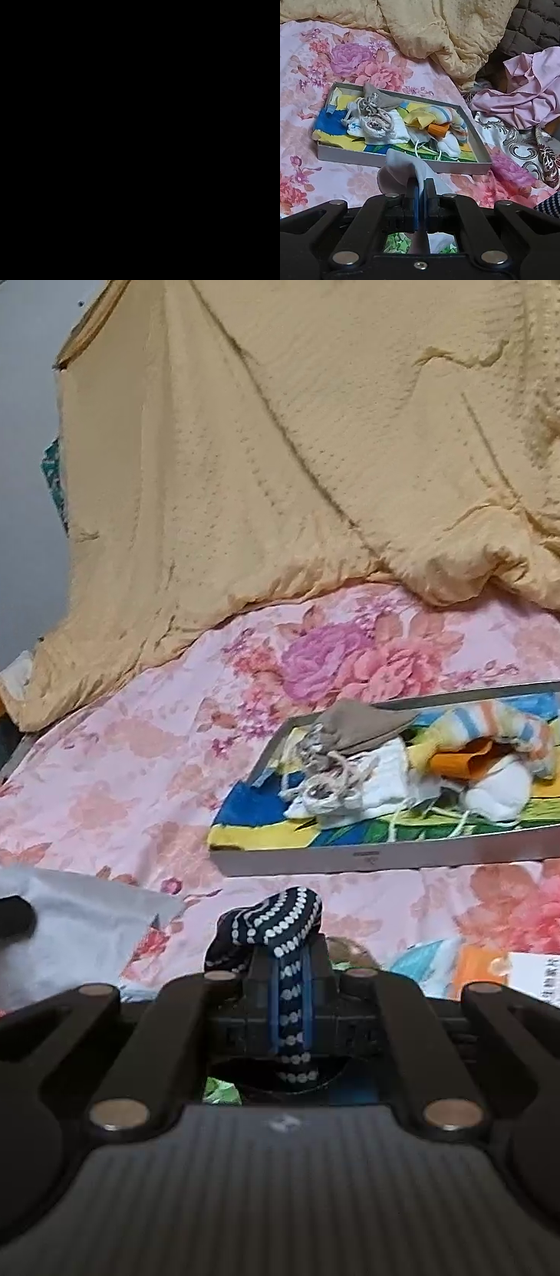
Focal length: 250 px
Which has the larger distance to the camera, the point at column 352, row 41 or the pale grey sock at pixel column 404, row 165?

The point at column 352, row 41.

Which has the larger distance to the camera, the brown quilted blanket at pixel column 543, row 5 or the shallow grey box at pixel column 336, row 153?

The brown quilted blanket.

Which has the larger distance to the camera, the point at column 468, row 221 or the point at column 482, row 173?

The point at column 482, row 173.

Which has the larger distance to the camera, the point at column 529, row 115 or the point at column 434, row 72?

The point at column 434, row 72.

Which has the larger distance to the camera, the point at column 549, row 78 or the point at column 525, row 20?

The point at column 525, row 20.

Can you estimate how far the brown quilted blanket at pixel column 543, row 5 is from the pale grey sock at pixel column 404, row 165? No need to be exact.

Looks like 0.92 m.

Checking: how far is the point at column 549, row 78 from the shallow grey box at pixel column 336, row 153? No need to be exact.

It's about 0.61 m.

